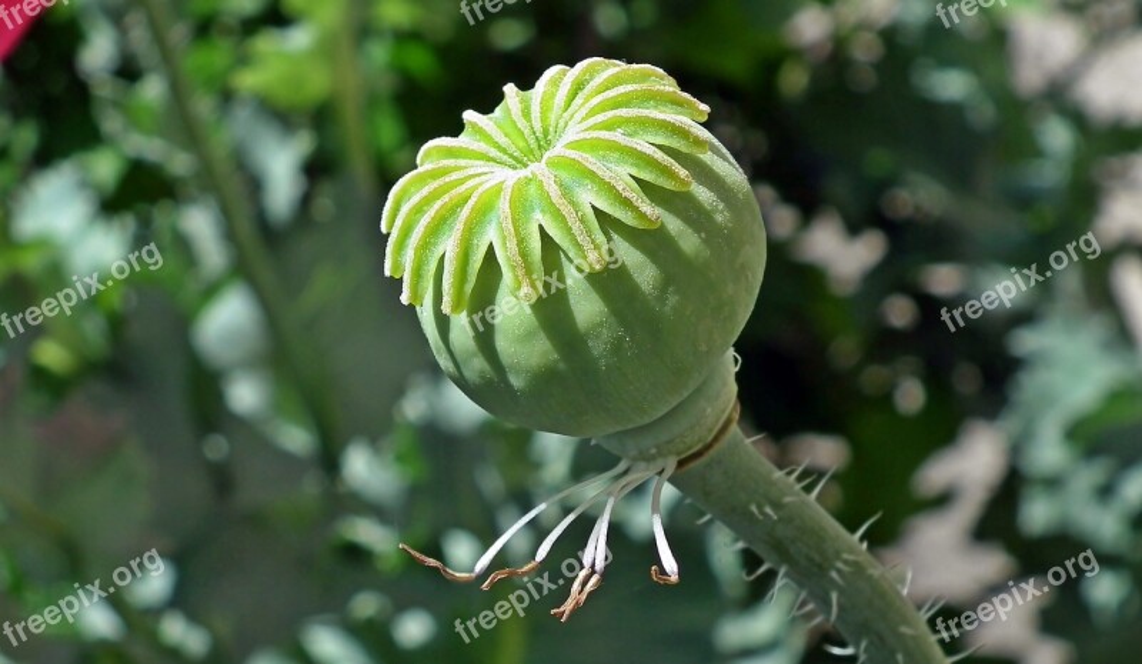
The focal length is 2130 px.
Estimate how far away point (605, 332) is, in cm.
16.3
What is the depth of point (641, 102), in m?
0.168
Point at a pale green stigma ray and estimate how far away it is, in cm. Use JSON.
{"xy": [643, 102], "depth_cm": 16.8}
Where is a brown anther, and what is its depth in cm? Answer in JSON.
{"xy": [438, 566], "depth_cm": 16.9}
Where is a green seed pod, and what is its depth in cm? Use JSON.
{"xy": [578, 250], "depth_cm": 16.0}
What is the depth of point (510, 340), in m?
0.164
